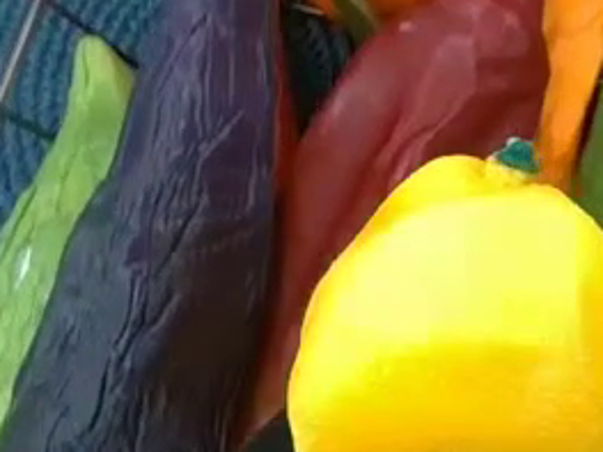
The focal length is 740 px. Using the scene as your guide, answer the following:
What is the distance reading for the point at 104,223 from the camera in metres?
0.132

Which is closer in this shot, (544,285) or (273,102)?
(544,285)

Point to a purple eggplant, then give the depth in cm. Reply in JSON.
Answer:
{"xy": [161, 255], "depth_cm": 12.6}

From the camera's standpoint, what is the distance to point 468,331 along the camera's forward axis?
0.242 feet

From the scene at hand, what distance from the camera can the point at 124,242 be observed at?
12.9cm

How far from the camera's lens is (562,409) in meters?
0.073

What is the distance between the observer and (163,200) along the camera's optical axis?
5.05 inches

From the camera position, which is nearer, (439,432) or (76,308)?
(439,432)

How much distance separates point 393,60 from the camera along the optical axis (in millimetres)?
139

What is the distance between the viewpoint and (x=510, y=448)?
74 mm

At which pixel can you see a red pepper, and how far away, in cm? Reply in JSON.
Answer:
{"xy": [413, 95], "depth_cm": 13.6}

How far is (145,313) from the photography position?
0.412ft

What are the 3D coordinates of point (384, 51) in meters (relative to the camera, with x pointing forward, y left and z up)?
(0.140, -0.015, 0.032)

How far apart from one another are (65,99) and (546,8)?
0.136 m

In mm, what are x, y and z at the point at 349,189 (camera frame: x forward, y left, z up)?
(136, -9, 6)

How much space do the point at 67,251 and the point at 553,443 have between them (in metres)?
0.094

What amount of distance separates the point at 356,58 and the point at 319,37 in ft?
0.153

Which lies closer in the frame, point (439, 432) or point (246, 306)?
point (439, 432)

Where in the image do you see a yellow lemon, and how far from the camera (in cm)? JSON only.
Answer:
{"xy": [464, 402], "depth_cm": 7.4}
